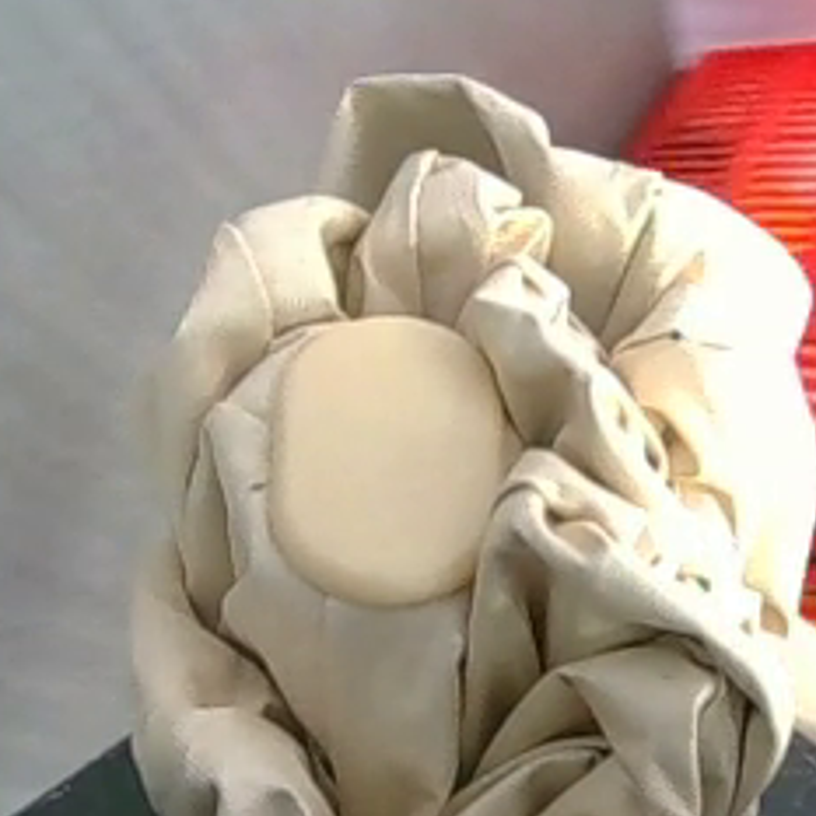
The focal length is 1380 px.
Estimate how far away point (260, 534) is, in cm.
9.3
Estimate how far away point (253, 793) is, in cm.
8.6
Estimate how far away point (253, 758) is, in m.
0.09
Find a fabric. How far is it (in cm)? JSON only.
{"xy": [457, 810], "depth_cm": 8.8}
